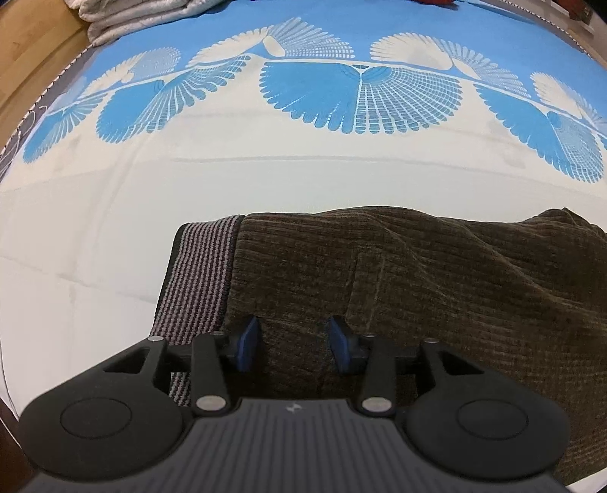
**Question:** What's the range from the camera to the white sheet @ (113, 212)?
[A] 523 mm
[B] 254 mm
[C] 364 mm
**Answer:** [B]

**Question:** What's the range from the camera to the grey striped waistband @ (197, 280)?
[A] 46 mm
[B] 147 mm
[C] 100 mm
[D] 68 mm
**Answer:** [B]

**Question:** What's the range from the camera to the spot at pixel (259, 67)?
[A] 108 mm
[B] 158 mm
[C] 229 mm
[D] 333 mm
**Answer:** [D]

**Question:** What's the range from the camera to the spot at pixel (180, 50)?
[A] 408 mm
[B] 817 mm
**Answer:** [A]

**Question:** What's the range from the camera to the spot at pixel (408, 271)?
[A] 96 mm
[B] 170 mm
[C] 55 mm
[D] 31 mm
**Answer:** [B]

